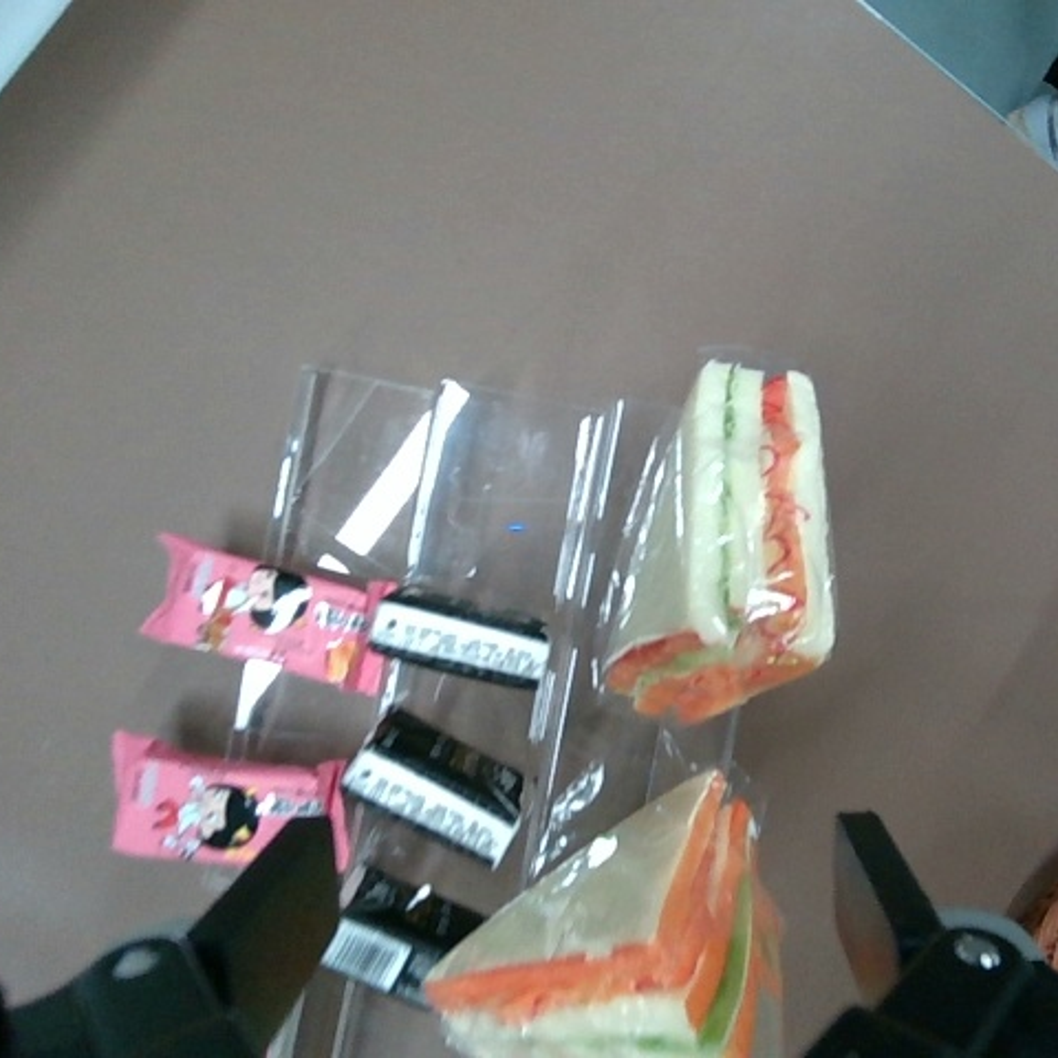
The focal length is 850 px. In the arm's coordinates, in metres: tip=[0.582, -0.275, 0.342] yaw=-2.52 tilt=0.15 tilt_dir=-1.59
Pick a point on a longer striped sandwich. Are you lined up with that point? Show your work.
Longer striped sandwich: pixel (638, 951)
Spot straight below the gripper: (581, 617)
Error right in the picture ≈ 0.014 m
Error up in the picture ≈ -0.079 m
Picture right, in the arm's axes = (cos(yaw), sin(yaw)) = (cos(-2.52), sin(-2.52)) = (-0.813, -0.582)
Picture up, in the arm's axes = (-sin(yaw), cos(yaw)) = (0.582, -0.813)
Move = error right × picture right + error up × picture up = 0.014 × (-0.813, -0.582) + (-0.079) × (0.582, -0.813) = (-0.057, 0.056) m
New position = tip + move = (0.582, -0.275) + (-0.057, 0.056) = (0.525, -0.219) m
Length of the move = √((-0.057)² + 0.056²) = 0.080 m
Lined up (within 0.02 m)? 0.080 ≥ 0.02, so no
